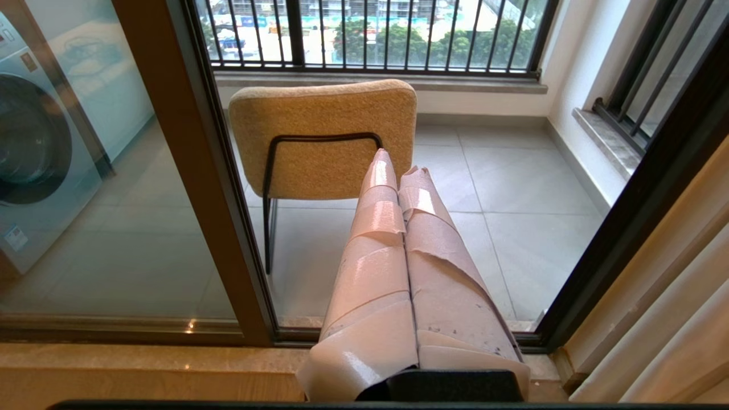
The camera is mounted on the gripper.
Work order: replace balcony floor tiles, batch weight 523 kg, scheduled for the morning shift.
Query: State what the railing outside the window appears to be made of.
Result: The railing appears to be made of dark metal.
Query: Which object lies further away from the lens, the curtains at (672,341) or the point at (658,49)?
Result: point at (658,49)
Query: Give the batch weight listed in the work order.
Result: The listed batch weight is 523 kg.
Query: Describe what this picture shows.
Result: A gripper with two long fingers wrapped in pale, shiny material points through an open sliding door toward a tan upholstered chair on a tiled balcony, with a front-loading washing machine on the left and a curtain on the right.
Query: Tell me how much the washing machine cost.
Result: Can't tell from the photo.
